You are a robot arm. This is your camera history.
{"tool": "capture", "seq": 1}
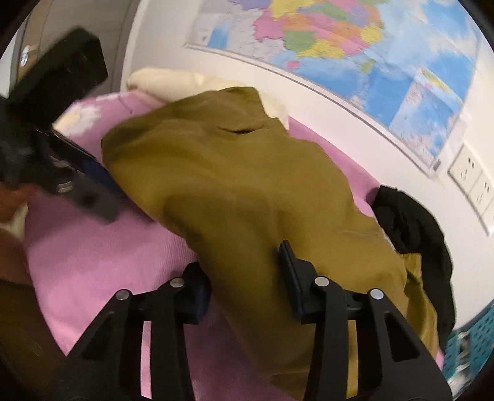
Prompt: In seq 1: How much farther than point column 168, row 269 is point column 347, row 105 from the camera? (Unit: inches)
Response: 8.7 inches

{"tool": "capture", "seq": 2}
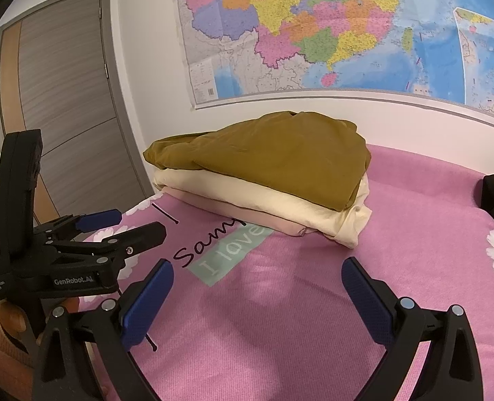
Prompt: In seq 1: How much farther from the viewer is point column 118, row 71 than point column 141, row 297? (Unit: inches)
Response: 33.2 inches

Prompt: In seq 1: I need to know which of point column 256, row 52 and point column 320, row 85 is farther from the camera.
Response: point column 256, row 52

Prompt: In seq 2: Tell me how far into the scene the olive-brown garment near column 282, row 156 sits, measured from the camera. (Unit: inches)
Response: 9.3 inches

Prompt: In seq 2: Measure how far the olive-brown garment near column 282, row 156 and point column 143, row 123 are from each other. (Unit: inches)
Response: 45.2 inches

